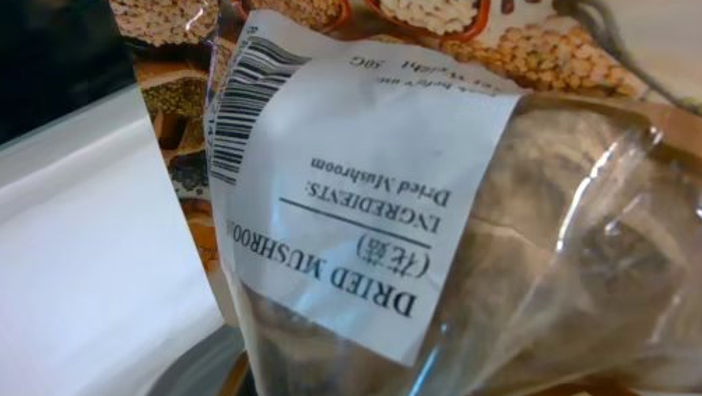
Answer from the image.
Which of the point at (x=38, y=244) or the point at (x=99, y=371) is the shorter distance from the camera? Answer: The point at (x=38, y=244)
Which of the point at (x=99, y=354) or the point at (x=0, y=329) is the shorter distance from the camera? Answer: The point at (x=0, y=329)
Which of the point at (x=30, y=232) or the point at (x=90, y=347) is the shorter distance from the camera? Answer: The point at (x=30, y=232)
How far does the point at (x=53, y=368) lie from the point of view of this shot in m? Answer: 0.415m
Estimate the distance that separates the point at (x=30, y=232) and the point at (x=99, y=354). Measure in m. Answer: 0.153m
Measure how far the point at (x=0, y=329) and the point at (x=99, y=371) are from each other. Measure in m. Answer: 0.109m
